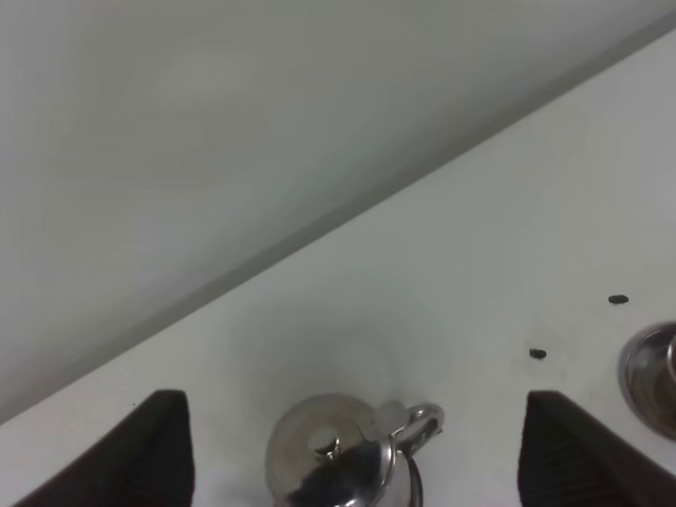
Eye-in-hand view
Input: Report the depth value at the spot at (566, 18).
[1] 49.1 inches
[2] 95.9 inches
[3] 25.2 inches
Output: 3
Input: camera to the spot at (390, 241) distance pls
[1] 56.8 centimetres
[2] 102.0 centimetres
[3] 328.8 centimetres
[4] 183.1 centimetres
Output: 1
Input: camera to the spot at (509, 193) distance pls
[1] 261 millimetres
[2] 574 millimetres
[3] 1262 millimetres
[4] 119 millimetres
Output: 2
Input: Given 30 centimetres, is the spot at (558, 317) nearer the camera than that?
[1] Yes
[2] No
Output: 2
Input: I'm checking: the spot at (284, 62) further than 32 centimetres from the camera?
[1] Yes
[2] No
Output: 1
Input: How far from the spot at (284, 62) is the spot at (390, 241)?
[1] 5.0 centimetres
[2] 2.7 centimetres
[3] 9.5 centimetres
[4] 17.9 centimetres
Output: 4
